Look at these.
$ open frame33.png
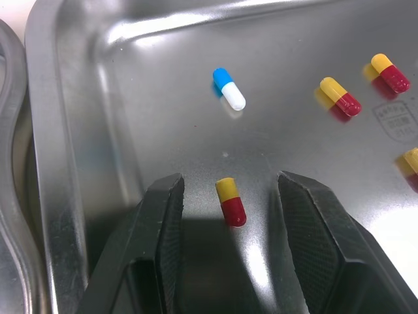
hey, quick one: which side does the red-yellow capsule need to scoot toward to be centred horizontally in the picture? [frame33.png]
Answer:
left
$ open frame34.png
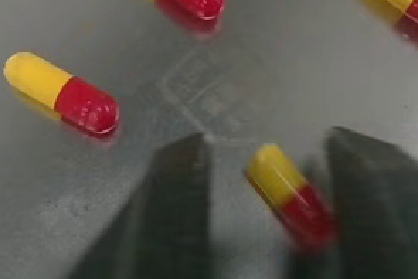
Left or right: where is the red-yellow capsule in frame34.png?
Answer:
left
